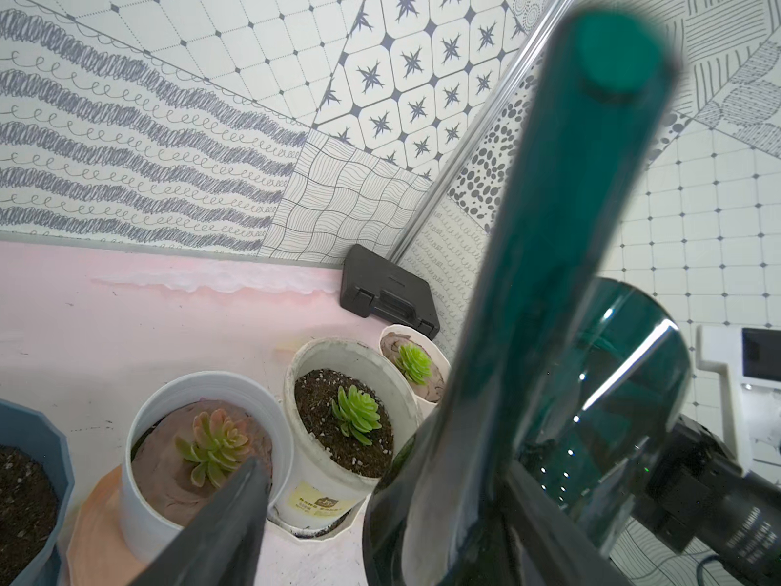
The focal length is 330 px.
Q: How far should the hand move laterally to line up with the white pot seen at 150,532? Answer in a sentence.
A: Laterally, the white pot seen at 150,532 lies away from the gripper tips by 6.1 in left.
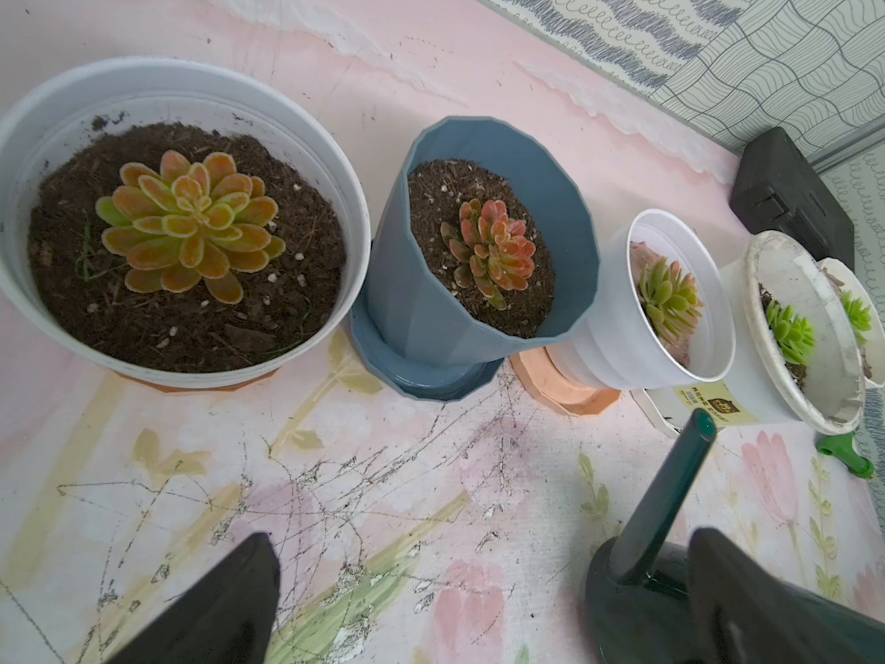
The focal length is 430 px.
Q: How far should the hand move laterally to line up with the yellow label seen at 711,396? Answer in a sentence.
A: Laterally, the yellow label seen at 711,396 lies away from the gripper tips by 8.0 in right.
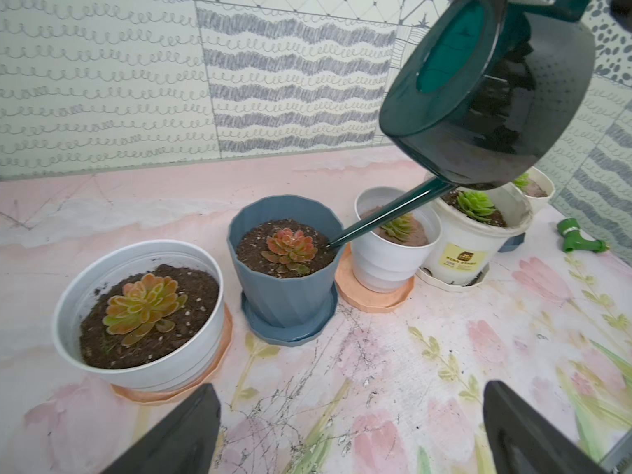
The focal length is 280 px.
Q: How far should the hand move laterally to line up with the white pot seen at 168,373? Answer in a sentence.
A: Laterally, the white pot seen at 168,373 lies away from the gripper tips by 6.3 in left.
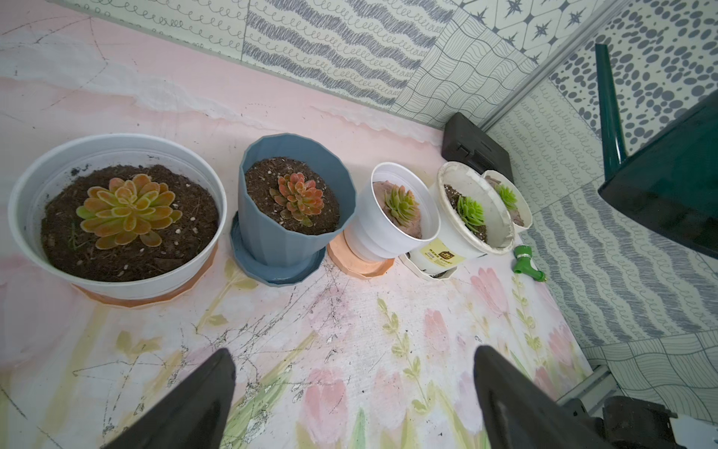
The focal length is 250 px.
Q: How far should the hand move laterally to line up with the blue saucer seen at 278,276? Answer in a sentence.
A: Laterally, the blue saucer seen at 278,276 lies away from the gripper tips by 4.1 in left.
